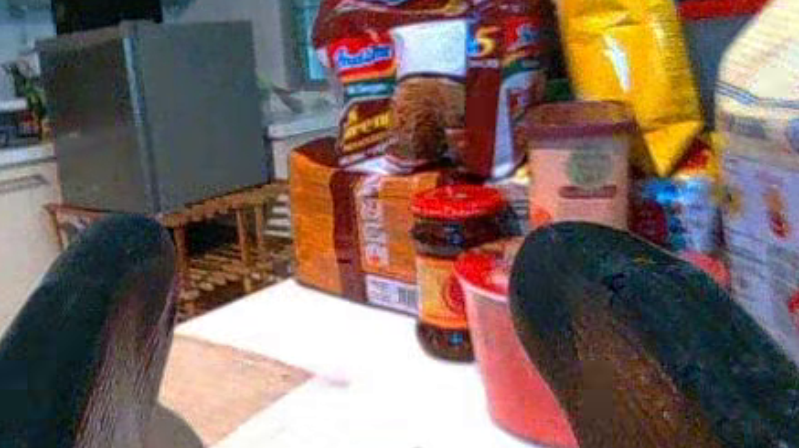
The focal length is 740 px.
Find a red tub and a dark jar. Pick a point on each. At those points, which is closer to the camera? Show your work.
Red tub: at (520, 401), depth ≈ 36.6 cm
Dark jar: at (459, 218), depth ≈ 45.2 cm
Depths: 36.6 < 45.2
Closer to the camera: red tub
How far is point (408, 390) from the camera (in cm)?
43.7
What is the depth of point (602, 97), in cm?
43.2
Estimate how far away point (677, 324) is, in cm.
7.2
